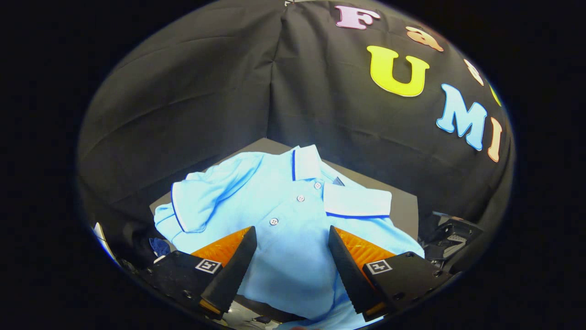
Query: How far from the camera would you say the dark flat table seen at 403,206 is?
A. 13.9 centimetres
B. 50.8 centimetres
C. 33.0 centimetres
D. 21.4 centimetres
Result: D.
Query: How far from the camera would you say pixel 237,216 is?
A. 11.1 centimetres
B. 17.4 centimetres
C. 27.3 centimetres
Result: B.
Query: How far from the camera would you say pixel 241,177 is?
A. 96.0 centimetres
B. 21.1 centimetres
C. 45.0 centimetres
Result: B.
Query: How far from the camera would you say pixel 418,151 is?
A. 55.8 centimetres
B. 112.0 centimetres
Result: A.
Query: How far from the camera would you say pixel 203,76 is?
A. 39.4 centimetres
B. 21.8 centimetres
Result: A.
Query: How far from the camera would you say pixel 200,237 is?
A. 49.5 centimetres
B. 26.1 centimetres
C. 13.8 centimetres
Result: C.
